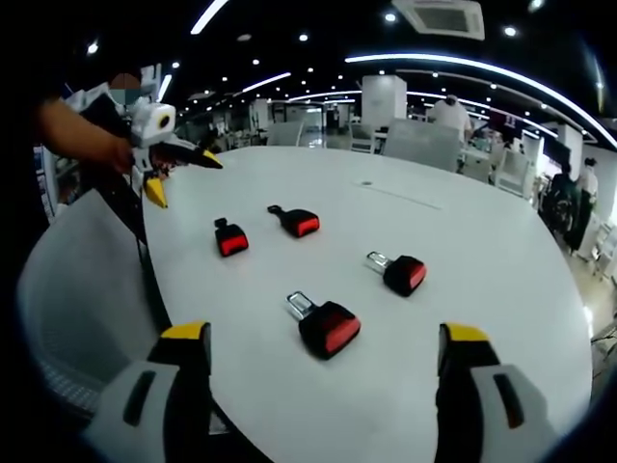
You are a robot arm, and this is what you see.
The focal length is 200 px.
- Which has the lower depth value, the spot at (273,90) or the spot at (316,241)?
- The spot at (316,241).
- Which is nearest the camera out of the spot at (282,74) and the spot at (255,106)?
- The spot at (282,74).
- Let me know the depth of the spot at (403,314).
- Approximately 0.21 m.
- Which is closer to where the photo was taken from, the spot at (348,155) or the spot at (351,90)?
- The spot at (348,155).
